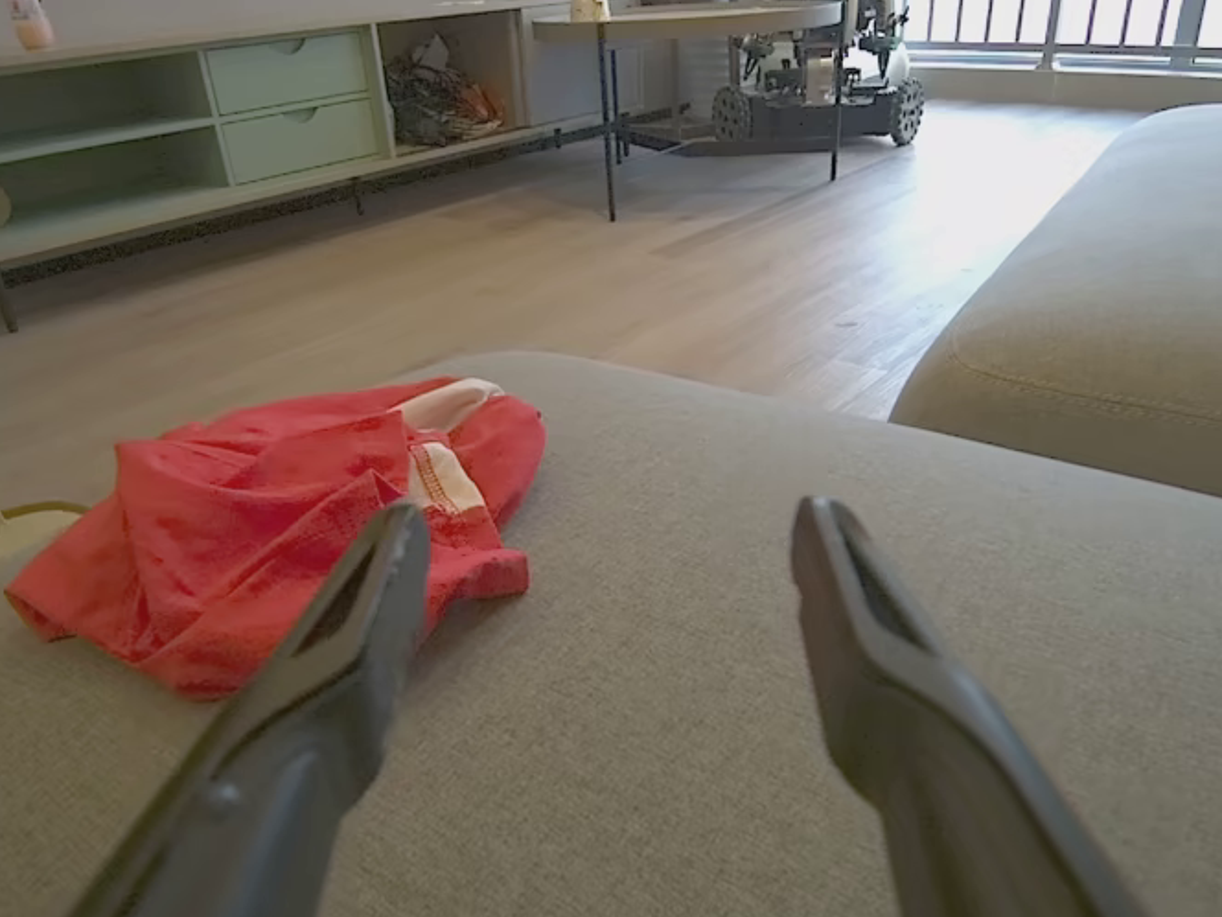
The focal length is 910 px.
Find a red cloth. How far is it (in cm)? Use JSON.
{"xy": [179, 577], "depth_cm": 31.3}
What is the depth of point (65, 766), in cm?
28.6
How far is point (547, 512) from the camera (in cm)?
38.6
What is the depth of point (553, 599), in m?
0.331
